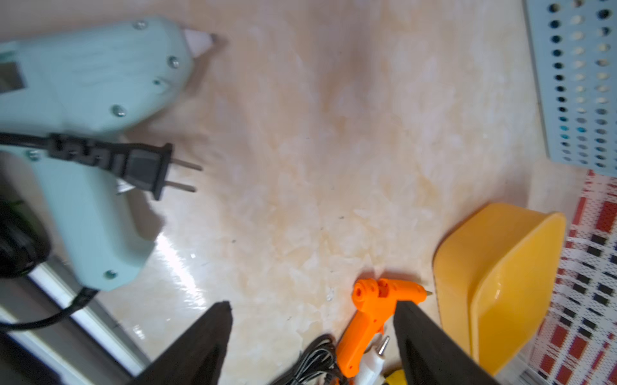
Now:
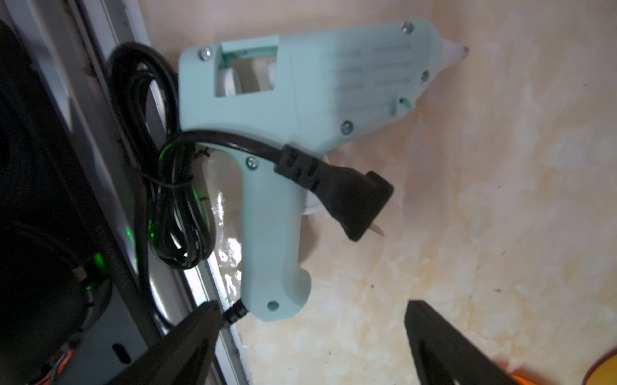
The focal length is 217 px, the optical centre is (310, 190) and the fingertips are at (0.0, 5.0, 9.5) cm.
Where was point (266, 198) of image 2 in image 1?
[63, 183]
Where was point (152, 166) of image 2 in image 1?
out of view
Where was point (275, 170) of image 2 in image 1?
[50, 156]
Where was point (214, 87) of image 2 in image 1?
out of view
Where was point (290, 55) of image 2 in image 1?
[32, 57]
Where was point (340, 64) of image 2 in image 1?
[86, 60]
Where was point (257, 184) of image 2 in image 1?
[46, 173]
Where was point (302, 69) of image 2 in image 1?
[53, 68]
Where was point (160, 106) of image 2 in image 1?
out of view
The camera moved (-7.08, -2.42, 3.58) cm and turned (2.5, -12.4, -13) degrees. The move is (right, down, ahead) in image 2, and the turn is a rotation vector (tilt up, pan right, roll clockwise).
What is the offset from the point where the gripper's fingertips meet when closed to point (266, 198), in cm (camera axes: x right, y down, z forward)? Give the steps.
Match in image 1: (63, 183)
Lens distortion: small
Corrected for the turn = (63, 183) rotated by (-2.5, 12.4, 13) degrees = (156, 152)
Shift in x = 156 - 266 = -110 px
Pixels from centre = 156 - 310 = -154 px
Depth = (focal length × move right - pixels from centre × move ahead) / shift = (217 × (-7.08) - (-154) × 3.58) / (-110) = (-1536.36 - (-551.32)) / (-110) = -985.04 / (-110) = 9.0 cm
Right of the camera = (x - centre x) × depth / focal length = (266 - 310) × 9.0 / 217 = -1.8 cm
Down from the camera = (y - centre y) × depth / focal length = (198 - 190) × 9.0 / 217 = 0.3 cm
Offset = (right, down, depth) - fingertips = (-1.8, 0.3, 9.0) - (0.0, 5.0, 9.5) = (-1.8, -4.7, -0.5) cm
Between the fingers? no
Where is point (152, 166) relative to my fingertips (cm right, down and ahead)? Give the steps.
Match in image 1: out of view, so can't triangulate
Estimated depth ≈ 9.4 cm
Right of the camera ≈ -6.9 cm
Down from the camera ≈ -0.9 cm
Offset = (right, down, depth) - fingertips = (-6.9, -0.9, 9.4) - (0.0, 5.0, 9.5) = (-6.9, -5.9, -0.1) cm
Between the fingers? no
